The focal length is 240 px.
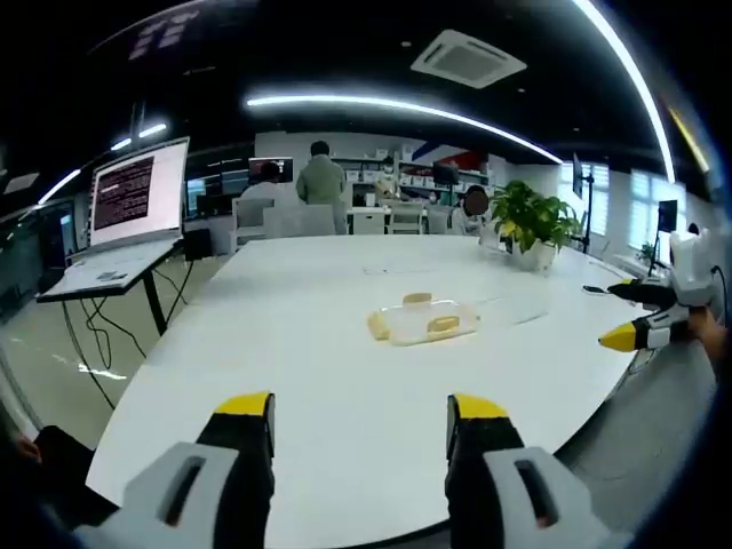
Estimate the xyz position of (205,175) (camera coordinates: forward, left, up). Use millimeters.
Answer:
(4207, 3564, 2447)

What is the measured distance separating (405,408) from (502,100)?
5.16 m

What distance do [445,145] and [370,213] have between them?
4.36m

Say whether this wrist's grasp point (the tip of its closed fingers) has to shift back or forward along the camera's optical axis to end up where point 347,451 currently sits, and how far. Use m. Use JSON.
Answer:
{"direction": "forward", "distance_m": 0.061}

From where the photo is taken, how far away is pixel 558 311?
1.432 feet

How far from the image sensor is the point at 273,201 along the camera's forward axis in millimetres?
2073

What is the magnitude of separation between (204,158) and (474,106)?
5889 mm

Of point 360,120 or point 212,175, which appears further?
point 360,120

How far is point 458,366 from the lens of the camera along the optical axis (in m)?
0.30

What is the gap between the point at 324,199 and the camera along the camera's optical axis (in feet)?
8.31

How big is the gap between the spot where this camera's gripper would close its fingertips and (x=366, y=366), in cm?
19.3

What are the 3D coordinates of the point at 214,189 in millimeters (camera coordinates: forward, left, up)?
(4288, 3261, 2075)

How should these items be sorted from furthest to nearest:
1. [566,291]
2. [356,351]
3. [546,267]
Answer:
[546,267] > [566,291] > [356,351]

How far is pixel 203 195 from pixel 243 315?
539.0 centimetres

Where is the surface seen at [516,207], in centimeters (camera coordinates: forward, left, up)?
(70.1, -54.8, 27.0)

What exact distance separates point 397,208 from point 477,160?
4.49 metres

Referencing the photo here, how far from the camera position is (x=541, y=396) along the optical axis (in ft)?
0.73

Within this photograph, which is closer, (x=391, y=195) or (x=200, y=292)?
(x=200, y=292)

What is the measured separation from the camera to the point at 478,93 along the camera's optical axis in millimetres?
2963

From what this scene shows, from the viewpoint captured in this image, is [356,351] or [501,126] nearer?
[356,351]

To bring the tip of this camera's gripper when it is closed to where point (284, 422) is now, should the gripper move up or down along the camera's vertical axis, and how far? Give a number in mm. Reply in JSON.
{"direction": "down", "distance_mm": 95}

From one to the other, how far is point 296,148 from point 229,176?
5.703 ft

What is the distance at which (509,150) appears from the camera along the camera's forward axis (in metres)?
5.13

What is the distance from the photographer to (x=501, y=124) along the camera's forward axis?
12.374ft

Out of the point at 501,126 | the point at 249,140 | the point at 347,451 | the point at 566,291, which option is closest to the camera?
the point at 347,451

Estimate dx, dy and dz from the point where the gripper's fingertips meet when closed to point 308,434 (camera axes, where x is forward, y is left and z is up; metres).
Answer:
(0.078, 0.052, -0.100)

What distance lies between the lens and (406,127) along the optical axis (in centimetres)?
506.4
